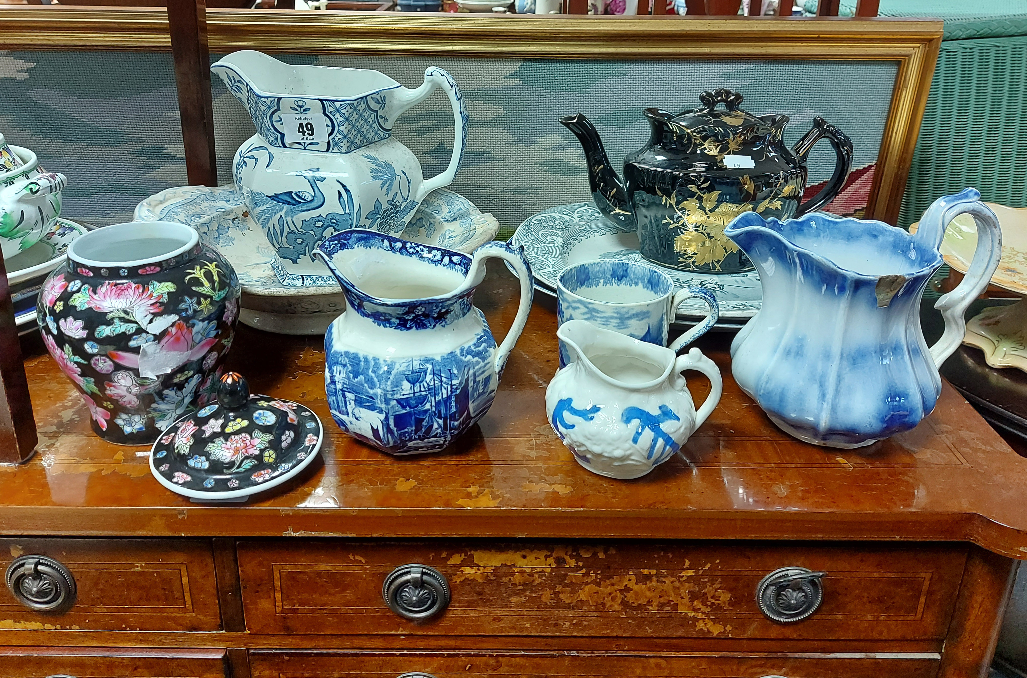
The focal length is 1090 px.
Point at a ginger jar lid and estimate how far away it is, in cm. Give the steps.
Position in the image: (236, 444)
Edge pixels: (150, 468), (320, 423)
Apparent size = √((320 - 150)² + (468 - 423)²) = 176 px
Actual size ≈ 12.3 cm
Distance = focal length × actual size / apparent size = 1090 × 12.3 / 176 = 76.2 cm
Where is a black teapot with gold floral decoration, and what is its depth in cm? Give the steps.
Position in the image: (708, 178)
Edge pixels: (593, 194), (851, 157)
Apparent size = √((851 - 593)² + (194 - 157)²) = 261 px
Actual size ≈ 22.5 cm
Distance = focal length × actual size / apparent size = 1090 × 22.5 / 261 = 94.0 cm
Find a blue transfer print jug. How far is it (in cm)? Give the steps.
Position in the image: (851, 320)
Edge pixels: (765, 410), (975, 190)
Apparent size = √((975 - 765)² + (410 - 190)²) = 304 px
Actual size ≈ 21.6 cm
Distance = focal length × actual size / apparent size = 1090 × 21.6 / 304 = 77.4 cm
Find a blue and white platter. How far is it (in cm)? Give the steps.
Position in the image: (261, 256)
Edge pixels: (138, 219), (495, 234)
Apparent size = √((495 - 138)² + (234 - 219)²) = 357 px
Actual size ≈ 32.1 cm
Distance = focal length × actual size / apparent size = 1090 × 32.1 / 357 = 98.0 cm
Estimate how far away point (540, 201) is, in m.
1.144
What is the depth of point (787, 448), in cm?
81.0
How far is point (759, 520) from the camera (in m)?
0.753
